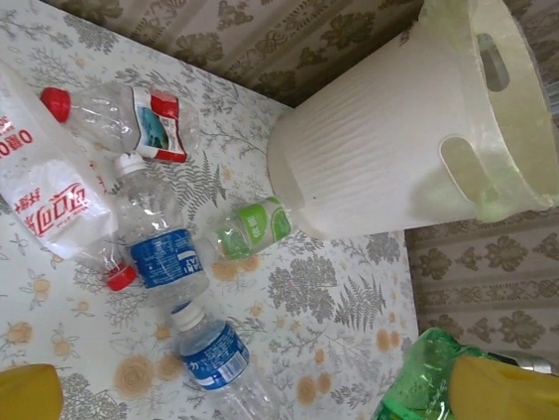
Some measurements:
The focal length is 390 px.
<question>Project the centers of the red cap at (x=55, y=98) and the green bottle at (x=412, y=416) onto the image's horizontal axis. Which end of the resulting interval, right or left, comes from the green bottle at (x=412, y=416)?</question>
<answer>Right.</answer>
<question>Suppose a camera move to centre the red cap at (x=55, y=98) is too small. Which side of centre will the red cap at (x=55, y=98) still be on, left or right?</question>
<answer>Left.</answer>
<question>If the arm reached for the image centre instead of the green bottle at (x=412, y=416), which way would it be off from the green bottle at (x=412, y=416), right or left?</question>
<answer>Left.</answer>
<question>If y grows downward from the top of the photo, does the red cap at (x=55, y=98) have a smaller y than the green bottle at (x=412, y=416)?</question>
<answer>Yes.</answer>
